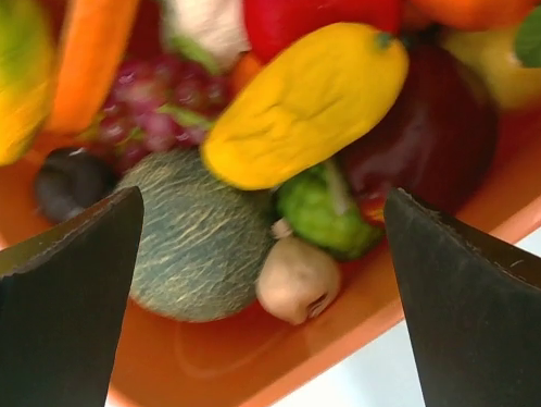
- Estimate depth: the yellow fruit seen at 305,101. (Unit: centimeters) No need to be exact.
- Approximately 18cm.
- How far away does the surface at 503,369 sit from the point where this was shot in centimeters? No need to be exact.
- 7cm.
- Estimate how far from the lens the orange tub seen at 235,373 is. (Unit: centimeters) No need to be exact.
- Close to 26cm.
- Taking depth into account, what's the distance between the yellow fruit seen at 305,101 and the green melon seen at 197,237 in centimeters? No need to be exact.
- 11cm
- I'm wondering how far the surface at 179,51 is from the orange tub seen at 235,373. (Unit: centimeters) No need to be exact.
- Close to 20cm.
- What's the length of the vector from the surface at 58,248 to the surface at 199,181 in centimeters? No need to be exact.
- Close to 16cm.
- What is the distance between the camera and the green melon seen at 197,237 in centimeters? No need to be exact.
- I'd estimate 24cm.
- Say the depth of the surface at 179,51. (Unit: centimeters) No need to be exact.
- It's 25cm away.
